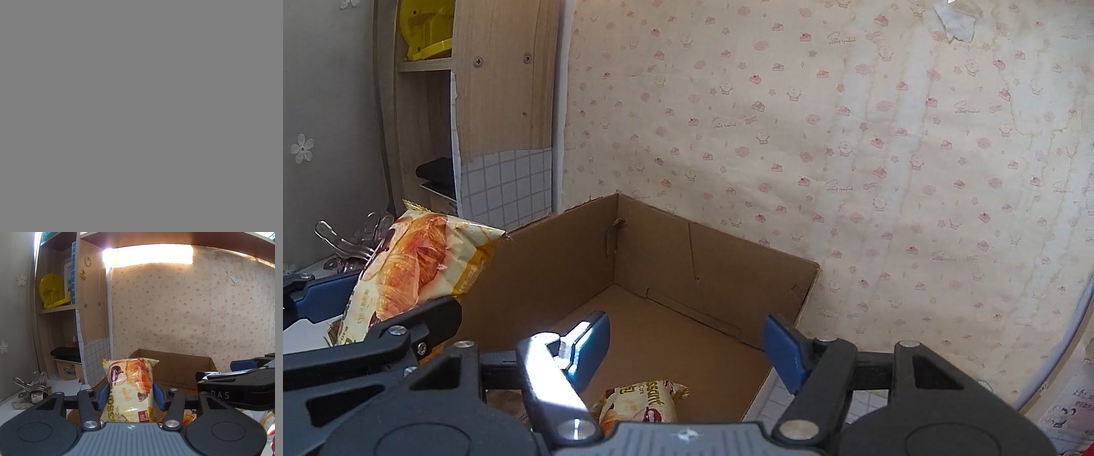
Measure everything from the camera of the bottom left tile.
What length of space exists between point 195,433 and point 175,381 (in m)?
0.383

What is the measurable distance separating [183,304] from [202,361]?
17.0cm

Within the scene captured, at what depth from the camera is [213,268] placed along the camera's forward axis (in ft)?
0.953

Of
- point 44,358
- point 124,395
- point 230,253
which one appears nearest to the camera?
point 124,395

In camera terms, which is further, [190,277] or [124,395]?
[190,277]

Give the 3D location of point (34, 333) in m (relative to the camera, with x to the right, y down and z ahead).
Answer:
(-0.355, -0.042, 0.379)

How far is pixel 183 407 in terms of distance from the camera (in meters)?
0.075

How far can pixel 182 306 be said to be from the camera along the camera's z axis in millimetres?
353

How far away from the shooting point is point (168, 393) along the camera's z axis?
0.106 meters

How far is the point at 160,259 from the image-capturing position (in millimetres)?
336

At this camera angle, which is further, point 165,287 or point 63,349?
point 63,349

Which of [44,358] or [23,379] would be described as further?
[44,358]

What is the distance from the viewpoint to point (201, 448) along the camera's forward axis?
0.038 metres

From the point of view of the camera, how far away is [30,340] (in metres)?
0.347

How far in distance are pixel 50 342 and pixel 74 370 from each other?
5.90 inches

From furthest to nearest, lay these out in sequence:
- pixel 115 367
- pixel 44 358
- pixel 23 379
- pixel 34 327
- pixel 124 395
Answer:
pixel 44 358 → pixel 34 327 → pixel 23 379 → pixel 115 367 → pixel 124 395

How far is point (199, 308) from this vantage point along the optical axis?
1.110 feet

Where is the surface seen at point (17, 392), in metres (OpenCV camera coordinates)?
(-0.392, 0.152, 0.301)

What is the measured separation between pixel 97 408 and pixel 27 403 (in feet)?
1.095

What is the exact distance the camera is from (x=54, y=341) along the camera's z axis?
45.4 centimetres

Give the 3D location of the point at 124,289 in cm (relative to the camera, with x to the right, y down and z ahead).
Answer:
(-3.8, -16.5, 39.3)

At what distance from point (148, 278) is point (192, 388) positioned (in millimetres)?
353

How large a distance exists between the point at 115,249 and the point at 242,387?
0.462 meters
